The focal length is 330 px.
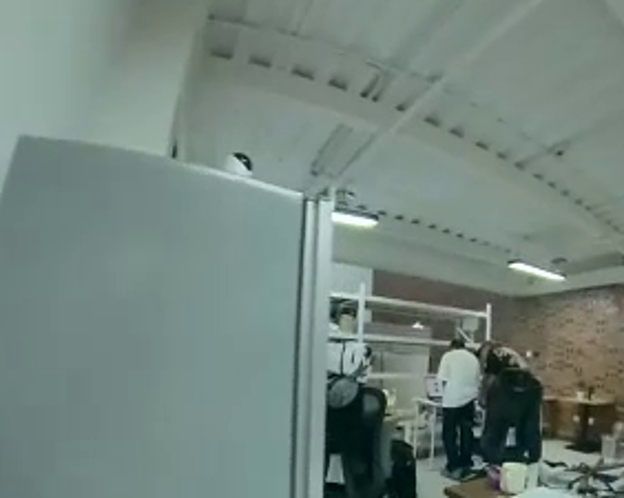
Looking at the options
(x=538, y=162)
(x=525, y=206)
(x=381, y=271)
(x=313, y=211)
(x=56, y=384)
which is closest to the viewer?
(x=56, y=384)

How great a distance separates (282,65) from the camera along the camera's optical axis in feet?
7.69

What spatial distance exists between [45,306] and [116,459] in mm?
247

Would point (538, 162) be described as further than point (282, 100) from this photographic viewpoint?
Yes

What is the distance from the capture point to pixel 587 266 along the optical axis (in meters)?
4.43

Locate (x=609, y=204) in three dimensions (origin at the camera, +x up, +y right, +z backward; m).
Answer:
(0.791, 3.468, -3.255)

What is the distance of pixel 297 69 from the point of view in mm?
2376

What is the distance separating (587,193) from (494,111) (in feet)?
5.96

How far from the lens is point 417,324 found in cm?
450.0

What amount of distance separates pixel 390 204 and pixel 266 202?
3710 millimetres

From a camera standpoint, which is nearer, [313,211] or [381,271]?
[313,211]

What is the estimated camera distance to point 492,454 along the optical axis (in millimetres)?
2254

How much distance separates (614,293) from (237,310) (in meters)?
5.85

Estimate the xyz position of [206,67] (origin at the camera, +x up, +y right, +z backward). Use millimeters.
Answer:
(1235, -694, -2232)

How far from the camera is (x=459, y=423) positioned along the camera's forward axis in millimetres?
2843

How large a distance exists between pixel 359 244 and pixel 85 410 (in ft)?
14.22

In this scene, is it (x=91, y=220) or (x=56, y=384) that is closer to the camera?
(x=56, y=384)

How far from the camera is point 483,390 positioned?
9.309 ft

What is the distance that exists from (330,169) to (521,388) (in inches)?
110.75

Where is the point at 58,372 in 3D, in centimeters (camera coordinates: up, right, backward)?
(-15.0, -37.0, -40.1)

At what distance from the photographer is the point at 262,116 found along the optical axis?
286.0cm

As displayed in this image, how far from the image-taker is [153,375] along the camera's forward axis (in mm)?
460

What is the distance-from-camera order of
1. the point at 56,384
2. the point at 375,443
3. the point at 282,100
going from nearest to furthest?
the point at 56,384 → the point at 375,443 → the point at 282,100
